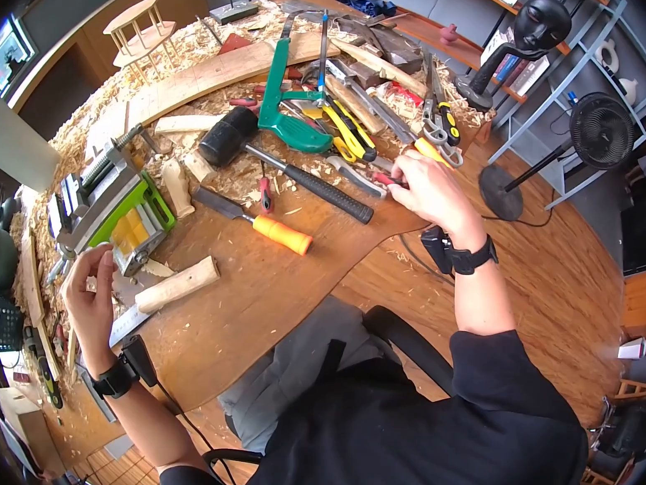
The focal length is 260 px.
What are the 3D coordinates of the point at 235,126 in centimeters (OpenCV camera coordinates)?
(-12.2, -16.1, 31.3)

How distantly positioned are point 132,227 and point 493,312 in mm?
494

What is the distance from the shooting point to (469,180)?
121.3 cm

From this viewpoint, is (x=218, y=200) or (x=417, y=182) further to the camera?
(x=218, y=200)

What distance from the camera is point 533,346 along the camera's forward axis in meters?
0.960

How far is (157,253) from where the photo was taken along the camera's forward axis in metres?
0.316

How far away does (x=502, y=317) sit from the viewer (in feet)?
0.872

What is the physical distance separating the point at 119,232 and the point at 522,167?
2039mm

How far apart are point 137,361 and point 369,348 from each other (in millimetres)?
431

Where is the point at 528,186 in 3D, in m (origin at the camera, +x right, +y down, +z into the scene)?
(1.350, -0.369, 1.249)

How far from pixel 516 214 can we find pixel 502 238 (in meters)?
0.233

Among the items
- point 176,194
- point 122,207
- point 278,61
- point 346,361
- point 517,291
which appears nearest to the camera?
point 122,207

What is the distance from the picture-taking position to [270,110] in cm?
34.0

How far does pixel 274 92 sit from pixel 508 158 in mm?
1550

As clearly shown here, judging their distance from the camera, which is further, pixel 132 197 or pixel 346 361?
pixel 346 361

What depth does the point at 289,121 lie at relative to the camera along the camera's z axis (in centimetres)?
33.2

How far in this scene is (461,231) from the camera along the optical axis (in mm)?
265

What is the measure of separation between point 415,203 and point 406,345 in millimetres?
281

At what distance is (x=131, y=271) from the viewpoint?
0.274m

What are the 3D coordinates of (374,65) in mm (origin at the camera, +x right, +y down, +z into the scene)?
(90, -316, 368)

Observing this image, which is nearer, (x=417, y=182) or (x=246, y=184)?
(x=417, y=182)

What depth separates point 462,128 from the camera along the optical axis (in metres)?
0.421

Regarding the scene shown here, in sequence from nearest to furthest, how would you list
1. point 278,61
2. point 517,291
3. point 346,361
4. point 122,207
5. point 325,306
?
point 122,207, point 278,61, point 346,361, point 325,306, point 517,291
